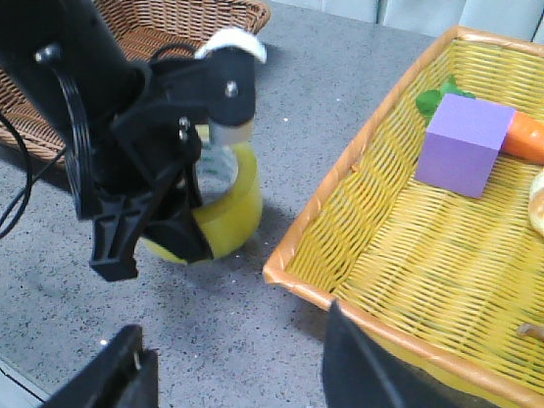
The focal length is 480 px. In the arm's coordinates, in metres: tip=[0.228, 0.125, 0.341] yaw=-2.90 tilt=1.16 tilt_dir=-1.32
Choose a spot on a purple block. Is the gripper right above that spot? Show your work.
Purple block: at (467, 131)
Where the gripper would land: below the picture
Offset right in the picture ≈ 0.191 m
Offset up in the picture ≈ 0.282 m
Picture right, in the arm's axes = (cos(yaw), sin(yaw)) = (cos(-2.90), sin(-2.90)) = (-0.971, -0.239)
Picture up, in the arm's axes = (-sin(yaw), cos(yaw)) = (0.239, -0.971)
Move = offset right × picture right + offset up × picture up = 0.191 × (-0.971, -0.239) + 0.282 × (0.239, -0.971) = (-0.118, -0.319) m
Target = tip + move = (0.228, 0.125) + (-0.118, -0.319) = (0.110, -0.194) m
Length of the move = √((-0.118)² + (-0.319)²) = 0.340 m
Lined up (within 0.02 m)? 0.340 ≥ 0.02, so no
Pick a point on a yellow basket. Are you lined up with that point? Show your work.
Yellow basket: at (433, 269)
Where the gripper would land: below the picture
Offset right in the picture ≈ 0.151 m
Offset up in the picture ≈ 0.189 m
Picture right, in the arm's axes = (cos(yaw), sin(yaw)) = (cos(-2.90), sin(-2.90)) = (-0.971, -0.239)
Picture up, in the arm's axes = (-sin(yaw), cos(yaw)) = (0.239, -0.971)
Move = offset right × picture right + offset up × picture up = 0.151 × (-0.971, -0.239) + 0.189 × (0.239, -0.971) = (-0.101, -0.220) m
Target = tip + move = (0.228, 0.125) + (-0.101, -0.220) = (0.127, -0.095) m
Length of the move = √((-0.101)² + (-0.220)²) = 0.242 m
Lined up (within 0.02 m)? 0.242 ≥ 0.02, so no
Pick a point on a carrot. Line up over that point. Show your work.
Carrot: at (522, 142)
Where the gripper would land: below the picture
Offset right in the picture ≈ 0.261 m
Offset up in the picture ≈ 0.310 m
Picture right, in the arm's axes = (cos(yaw), sin(yaw)) = (cos(-2.90), sin(-2.90)) = (-0.971, -0.239)
Picture up, in the arm's axes = (-sin(yaw), cos(yaw)) = (0.239, -0.971)
Move = offset right × picture right + offset up × picture up = 0.261 × (-0.971, -0.239) + 0.310 × (0.239, -0.971) = (-0.179, -0.363) m
Target = tip + move = (0.228, 0.125) + (-0.179, -0.363) = (0.049, -0.238) m
Length of the move = √((-0.179)² + (-0.363)²) = 0.405 m
Lined up before the move (within 0.02 m)? 0.405 ≥ 0.02, so no
